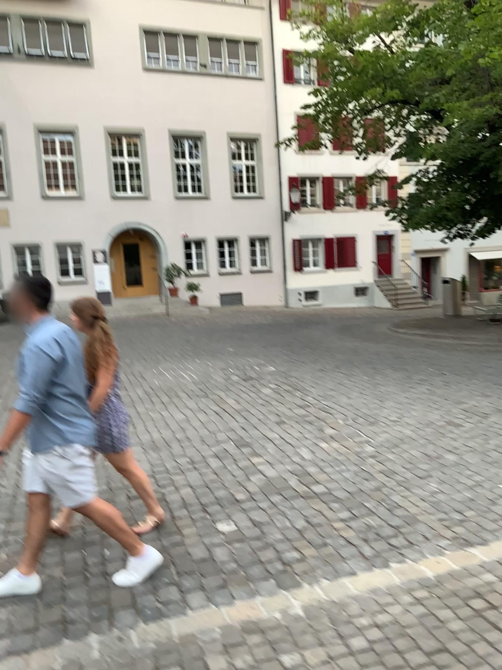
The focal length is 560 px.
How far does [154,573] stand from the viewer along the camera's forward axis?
10.8ft

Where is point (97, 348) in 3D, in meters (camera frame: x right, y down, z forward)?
(-1.00, 0.10, 3.58)

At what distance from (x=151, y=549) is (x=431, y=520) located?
1.90m

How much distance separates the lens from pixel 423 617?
284 centimetres

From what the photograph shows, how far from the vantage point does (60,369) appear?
2.88 meters

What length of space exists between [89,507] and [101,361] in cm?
91

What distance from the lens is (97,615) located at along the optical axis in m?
2.95

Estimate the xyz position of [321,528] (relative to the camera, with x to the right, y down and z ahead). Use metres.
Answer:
(0.47, 1.32, 3.78)

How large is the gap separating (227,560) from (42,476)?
1.23m

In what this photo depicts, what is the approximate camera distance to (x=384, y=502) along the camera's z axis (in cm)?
413

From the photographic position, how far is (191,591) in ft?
10.3

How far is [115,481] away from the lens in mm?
4625

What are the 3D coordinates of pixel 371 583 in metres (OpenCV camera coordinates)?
(0.67, 1.41, 3.15)

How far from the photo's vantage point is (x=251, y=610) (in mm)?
2951

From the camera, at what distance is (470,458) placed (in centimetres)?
492
